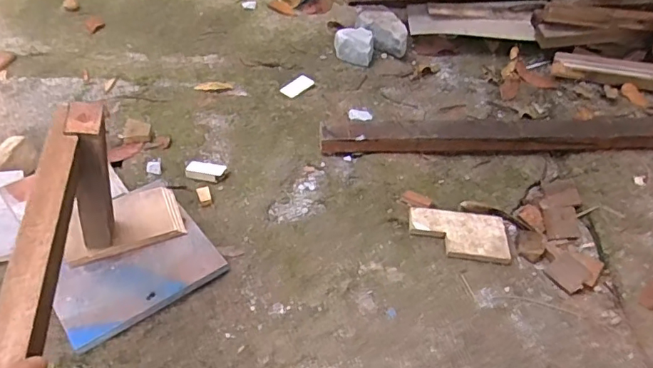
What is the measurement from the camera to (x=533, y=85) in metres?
1.228

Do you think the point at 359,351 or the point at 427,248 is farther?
the point at 427,248

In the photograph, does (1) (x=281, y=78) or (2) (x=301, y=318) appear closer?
(2) (x=301, y=318)

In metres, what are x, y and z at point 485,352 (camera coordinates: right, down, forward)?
(0.240, 0.255, 0.767)

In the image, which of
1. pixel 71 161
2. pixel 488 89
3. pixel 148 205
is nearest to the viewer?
pixel 71 161

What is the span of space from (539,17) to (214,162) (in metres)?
0.882

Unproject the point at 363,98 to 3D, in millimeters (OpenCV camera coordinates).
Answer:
(87, -202, 1193)

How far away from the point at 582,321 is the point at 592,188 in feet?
1.015

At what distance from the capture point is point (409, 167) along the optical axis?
41.00 inches

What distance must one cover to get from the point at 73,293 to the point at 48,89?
61.8cm

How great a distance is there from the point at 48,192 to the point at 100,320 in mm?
263

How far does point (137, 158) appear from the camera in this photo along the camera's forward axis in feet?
3.333

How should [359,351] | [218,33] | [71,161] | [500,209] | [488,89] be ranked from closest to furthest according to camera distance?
[71,161] → [359,351] → [500,209] → [488,89] → [218,33]

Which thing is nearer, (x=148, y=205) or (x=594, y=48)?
(x=148, y=205)

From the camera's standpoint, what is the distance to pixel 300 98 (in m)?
1.178

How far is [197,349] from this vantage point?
74.5cm

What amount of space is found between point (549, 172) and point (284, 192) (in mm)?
554

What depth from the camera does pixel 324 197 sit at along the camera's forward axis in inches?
38.69

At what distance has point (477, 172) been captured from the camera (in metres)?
1.033

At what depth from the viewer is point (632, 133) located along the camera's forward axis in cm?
104.9

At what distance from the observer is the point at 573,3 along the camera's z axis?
1.253m

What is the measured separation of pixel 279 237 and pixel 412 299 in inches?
10.13

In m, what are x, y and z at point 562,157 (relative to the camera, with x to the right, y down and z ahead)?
(0.505, -0.057, 1.084)
